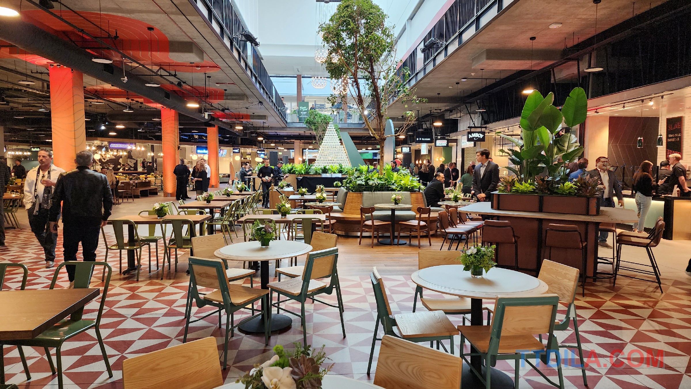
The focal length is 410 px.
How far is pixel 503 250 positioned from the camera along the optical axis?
597cm

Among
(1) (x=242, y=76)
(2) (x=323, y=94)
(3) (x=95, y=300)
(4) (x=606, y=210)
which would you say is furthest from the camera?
(2) (x=323, y=94)

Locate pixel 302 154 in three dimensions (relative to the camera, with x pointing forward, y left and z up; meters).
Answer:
(39.78, 4.23, 3.93)

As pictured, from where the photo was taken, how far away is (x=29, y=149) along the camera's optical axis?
114ft

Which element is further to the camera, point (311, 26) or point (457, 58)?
point (311, 26)

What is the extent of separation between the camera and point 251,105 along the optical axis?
65.5 feet

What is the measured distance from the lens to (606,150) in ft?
37.7

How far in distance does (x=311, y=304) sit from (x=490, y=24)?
21.5 feet

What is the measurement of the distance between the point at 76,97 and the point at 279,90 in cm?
3122

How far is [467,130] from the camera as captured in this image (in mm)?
18109

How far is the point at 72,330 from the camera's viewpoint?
279 cm

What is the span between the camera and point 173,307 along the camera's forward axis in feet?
15.4

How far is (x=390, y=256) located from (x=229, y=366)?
4544 mm

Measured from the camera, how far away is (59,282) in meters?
5.72

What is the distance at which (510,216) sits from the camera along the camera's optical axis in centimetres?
601

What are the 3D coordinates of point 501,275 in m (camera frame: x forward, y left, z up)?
(3.23, -1.24, -0.65)

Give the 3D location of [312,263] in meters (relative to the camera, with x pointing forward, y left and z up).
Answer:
(3.54, 0.29, -0.59)

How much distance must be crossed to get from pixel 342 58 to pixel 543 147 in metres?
6.27

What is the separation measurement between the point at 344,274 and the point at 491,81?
10840mm

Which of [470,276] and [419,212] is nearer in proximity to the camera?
[470,276]

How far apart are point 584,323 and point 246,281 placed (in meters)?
4.18

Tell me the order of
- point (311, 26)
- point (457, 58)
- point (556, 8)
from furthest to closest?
point (311, 26) > point (457, 58) > point (556, 8)

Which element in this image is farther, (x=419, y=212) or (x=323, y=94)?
(x=323, y=94)
